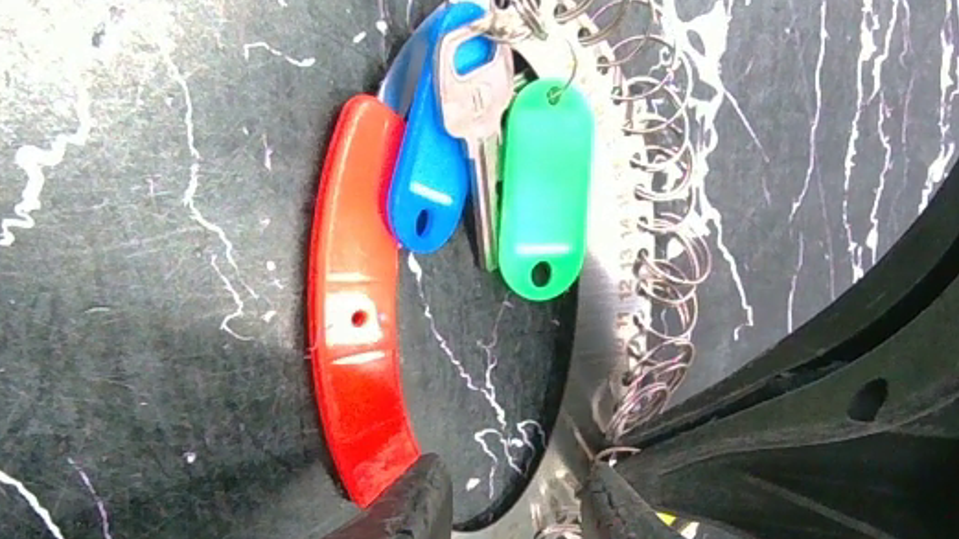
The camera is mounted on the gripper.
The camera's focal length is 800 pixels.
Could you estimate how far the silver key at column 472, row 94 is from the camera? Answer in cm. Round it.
16 cm

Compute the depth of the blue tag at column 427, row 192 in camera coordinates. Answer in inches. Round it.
6 in

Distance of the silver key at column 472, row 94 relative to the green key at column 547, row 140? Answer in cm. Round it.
2 cm

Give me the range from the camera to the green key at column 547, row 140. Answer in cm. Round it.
17 cm

